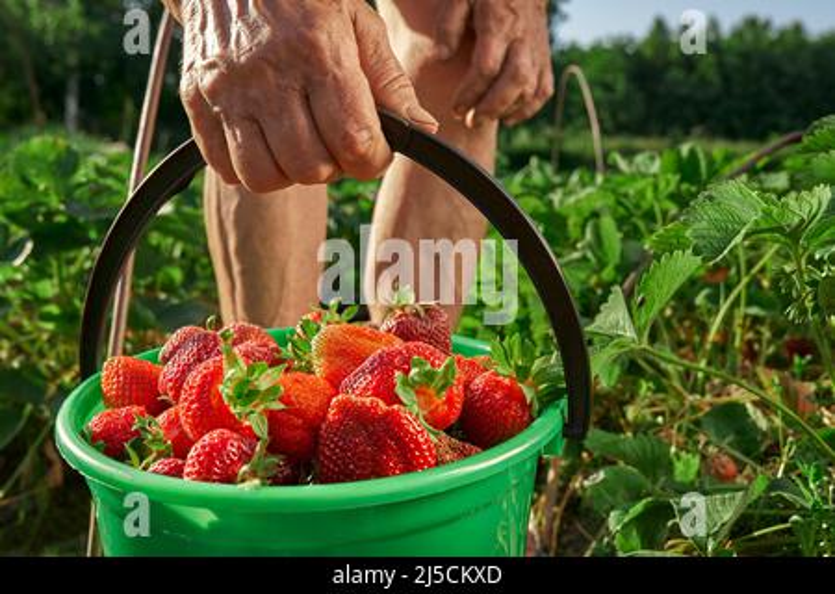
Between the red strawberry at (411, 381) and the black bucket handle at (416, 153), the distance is 105 mm.
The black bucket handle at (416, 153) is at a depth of 750 mm.
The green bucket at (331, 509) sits 703 mm from the camera.
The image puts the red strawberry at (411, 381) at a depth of 753 mm.
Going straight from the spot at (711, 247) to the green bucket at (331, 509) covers 225 mm.
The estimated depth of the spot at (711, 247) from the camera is 780 mm.
